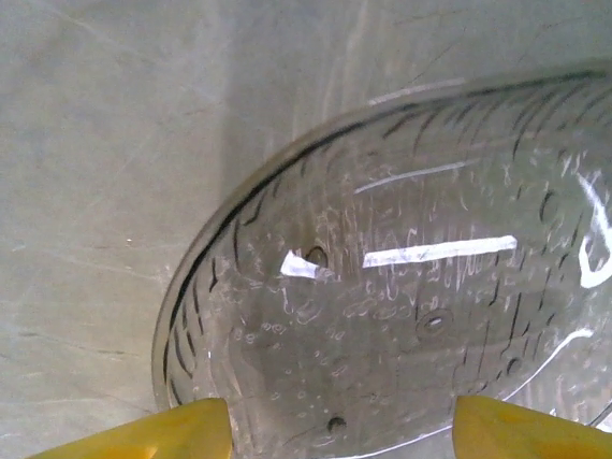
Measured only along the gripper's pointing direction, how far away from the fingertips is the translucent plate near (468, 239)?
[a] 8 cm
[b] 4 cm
[b]
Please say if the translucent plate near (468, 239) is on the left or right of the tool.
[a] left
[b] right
[b]
